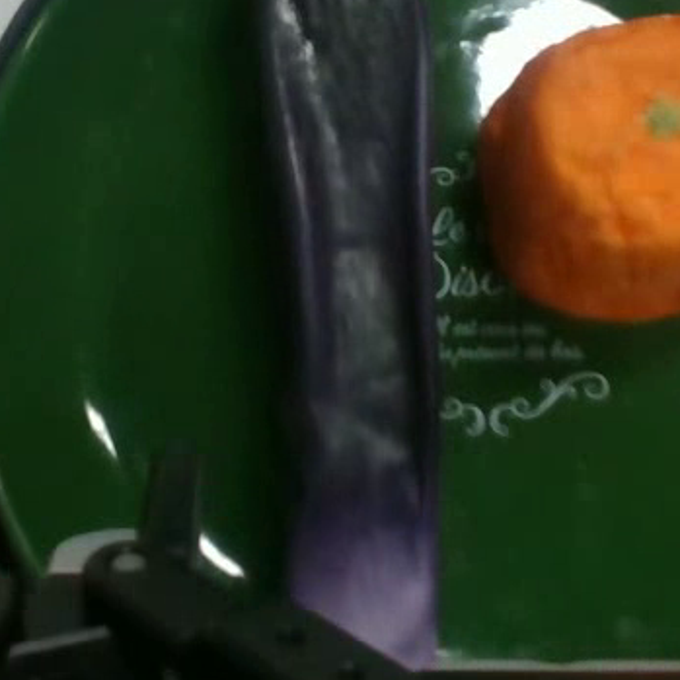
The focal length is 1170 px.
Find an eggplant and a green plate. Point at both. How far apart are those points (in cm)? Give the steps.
Eggplant: at (343, 22), depth ≈ 25.1 cm
Green plate: at (113, 285), depth ≈ 27.0 cm
Offset across the image ≈ 7.6 cm
Depth offset = 27.0 − 25.1 = 1.9 cm
Straight-line distance = √(offset across the image² + depth offset²) = √(7.6² + 1.9²) = 7.8 cm
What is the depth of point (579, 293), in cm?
23.6
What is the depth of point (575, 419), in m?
0.26
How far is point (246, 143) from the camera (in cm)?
27.6
